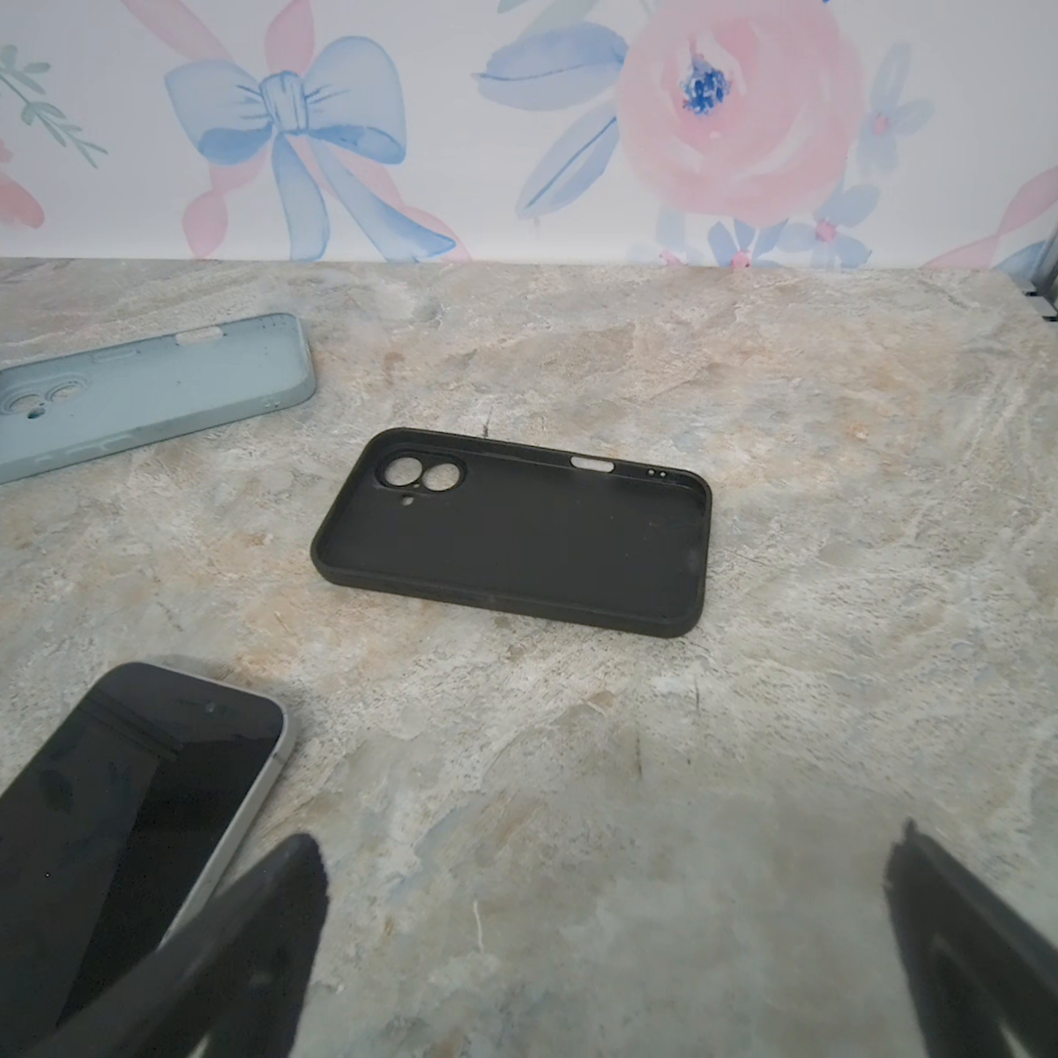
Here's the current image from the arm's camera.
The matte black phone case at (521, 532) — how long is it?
approx. 156 millimetres
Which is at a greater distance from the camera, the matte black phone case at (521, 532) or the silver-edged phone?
the matte black phone case
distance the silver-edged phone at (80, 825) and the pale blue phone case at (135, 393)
approx. 215 millimetres
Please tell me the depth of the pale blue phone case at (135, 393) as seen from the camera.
approx. 299 millimetres
